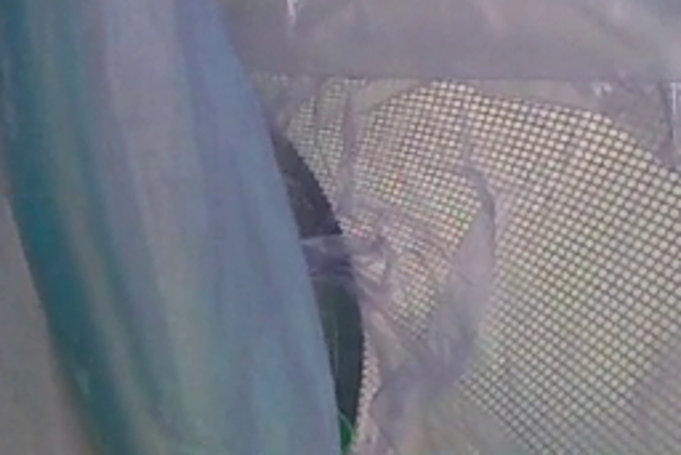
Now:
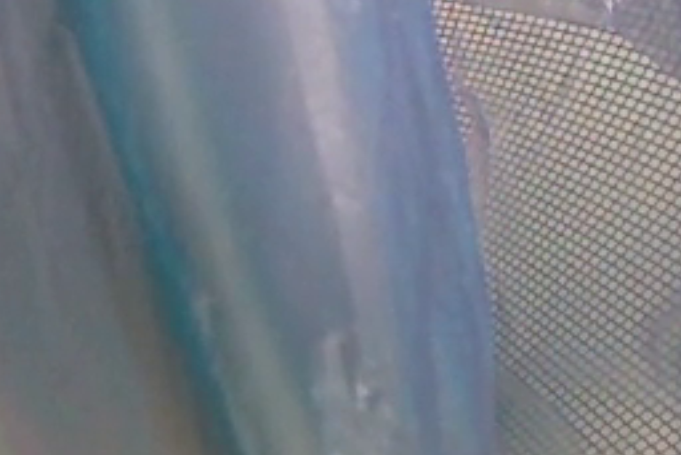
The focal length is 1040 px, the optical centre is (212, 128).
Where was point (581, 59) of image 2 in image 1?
[576, 138]
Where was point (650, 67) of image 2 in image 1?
[638, 147]
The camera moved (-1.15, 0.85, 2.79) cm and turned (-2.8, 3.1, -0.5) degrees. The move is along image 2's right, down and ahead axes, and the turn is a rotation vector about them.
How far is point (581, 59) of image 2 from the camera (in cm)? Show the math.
Same point in image 1: (576, 138)
Lens distortion: small
With the camera's turn undone = (576, 138) rotated by (2.8, -3.1, 0.5) degrees = (514, 90)
Parallax in x = 514 − 581 = -67 px
Pixels from centre = 514 − 212 = 302 px
Depth = (focal length × move right − pixels from centre × move ahead) ÷ parallax = (1040 × (-1.15) − 302 × 2.79) ÷ (-67) = (-1196 − 842.58) ÷ (-67) = -2038.58 ÷ (-67) = 30.4 cm
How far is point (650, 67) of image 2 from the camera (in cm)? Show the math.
Same point in image 1: (638, 147)
Lens distortion: small
With the camera's turn undone = (638, 147) rotated by (2.8, -3.1, 0.5) degrees = (574, 100)
Parallax in x = 574 − 650 = -76 px
Pixels from centre = 574 − 212 = 362 px
Depth = (focal length × move right − pixels from centre × move ahead) ÷ parallax = (1040 × (-1.15) − 362 × 2.79) ÷ (-76) = (-1196 − 1009.98) ÷ (-76) = -2205.98 ÷ (-76) = 29.0 cm
